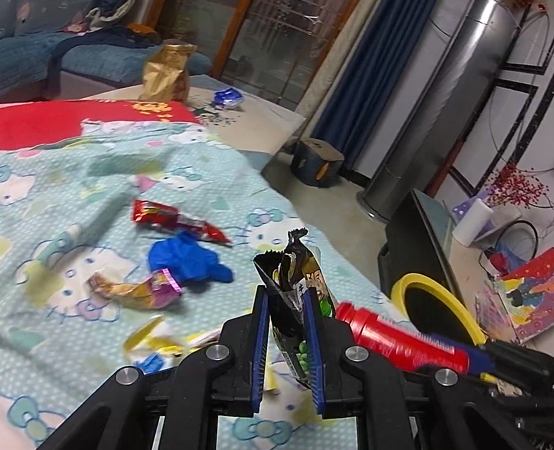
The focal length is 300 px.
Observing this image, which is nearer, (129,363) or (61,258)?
(129,363)

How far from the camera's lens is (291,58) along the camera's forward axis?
2157 millimetres

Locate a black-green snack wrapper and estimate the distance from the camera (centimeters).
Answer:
[294,288], 12.4 centimeters

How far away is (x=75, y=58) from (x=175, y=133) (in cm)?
162.0

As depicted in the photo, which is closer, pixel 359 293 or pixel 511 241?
pixel 359 293

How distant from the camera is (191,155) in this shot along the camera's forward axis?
1.370 feet

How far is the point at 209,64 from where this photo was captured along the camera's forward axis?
6.495 ft

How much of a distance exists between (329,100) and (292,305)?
6.812ft

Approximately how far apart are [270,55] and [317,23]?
488 mm

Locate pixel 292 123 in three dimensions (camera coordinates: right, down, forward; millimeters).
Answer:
(74, -514, 1429)

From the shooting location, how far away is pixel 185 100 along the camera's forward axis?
102.0 centimetres

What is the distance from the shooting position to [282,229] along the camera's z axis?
372 millimetres

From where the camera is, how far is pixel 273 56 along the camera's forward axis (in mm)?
2175

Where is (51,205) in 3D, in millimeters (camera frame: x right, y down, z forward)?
(-228, -19, 232)

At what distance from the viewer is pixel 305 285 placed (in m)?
0.130

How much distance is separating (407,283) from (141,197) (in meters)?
0.454

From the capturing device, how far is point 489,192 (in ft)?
3.341

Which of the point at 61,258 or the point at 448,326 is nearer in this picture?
the point at 61,258
